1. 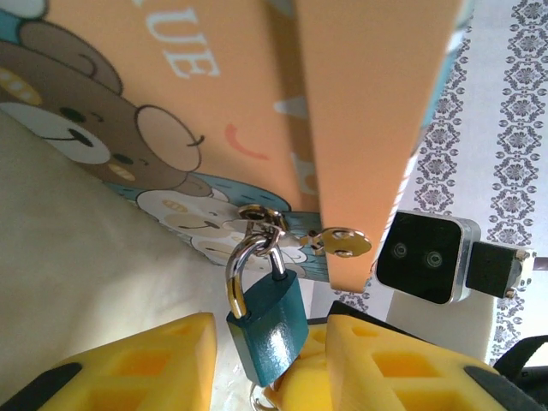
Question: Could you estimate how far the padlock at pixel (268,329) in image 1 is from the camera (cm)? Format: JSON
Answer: {"estimate_cm": 9.5}

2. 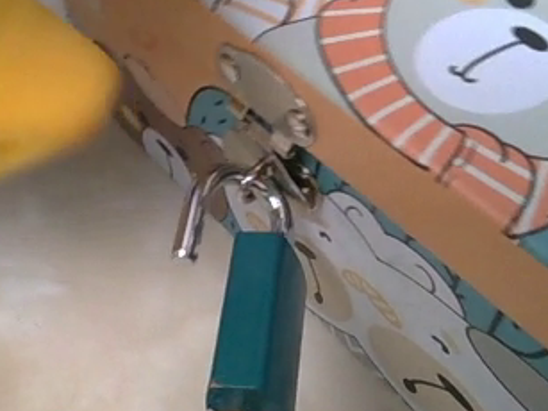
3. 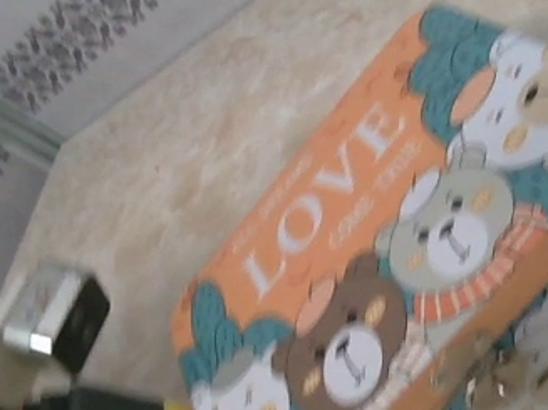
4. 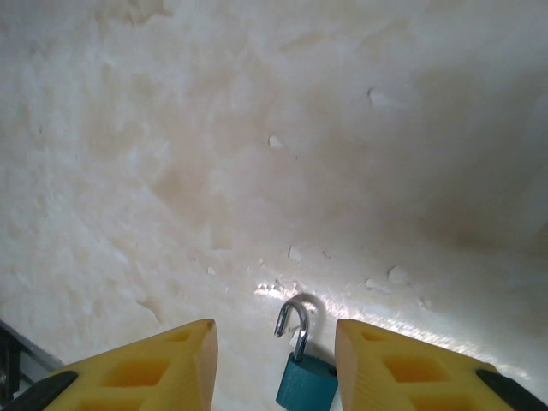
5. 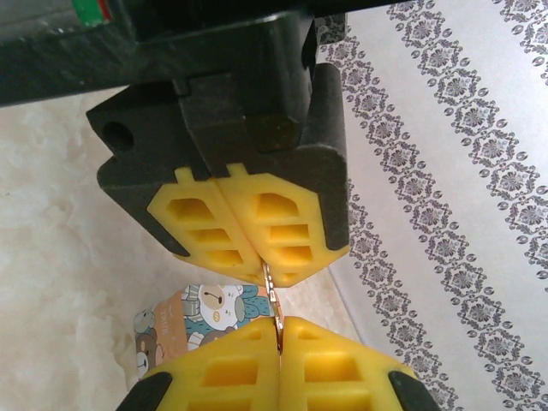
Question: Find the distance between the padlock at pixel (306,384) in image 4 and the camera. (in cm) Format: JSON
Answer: {"estimate_cm": 14.8}

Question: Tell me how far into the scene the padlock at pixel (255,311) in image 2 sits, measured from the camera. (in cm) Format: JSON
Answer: {"estimate_cm": 9.6}

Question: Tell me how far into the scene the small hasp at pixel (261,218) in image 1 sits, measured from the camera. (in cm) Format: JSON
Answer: {"estimate_cm": 8.6}

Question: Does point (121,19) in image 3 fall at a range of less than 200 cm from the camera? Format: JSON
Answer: {"estimate": true}

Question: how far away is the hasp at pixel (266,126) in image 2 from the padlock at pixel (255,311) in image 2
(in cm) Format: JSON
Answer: {"estimate_cm": 3.4}

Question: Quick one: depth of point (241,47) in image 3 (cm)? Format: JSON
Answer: {"estimate_cm": 58.2}

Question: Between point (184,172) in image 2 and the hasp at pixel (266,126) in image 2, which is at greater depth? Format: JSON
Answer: {"estimate": "point (184,172) in image 2"}

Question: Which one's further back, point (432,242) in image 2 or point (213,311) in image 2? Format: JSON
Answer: {"estimate": "point (213,311) in image 2"}

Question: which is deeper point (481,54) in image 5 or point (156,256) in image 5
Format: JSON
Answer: {"estimate": "point (481,54) in image 5"}

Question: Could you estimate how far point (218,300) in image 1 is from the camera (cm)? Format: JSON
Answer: {"estimate_cm": 18.6}

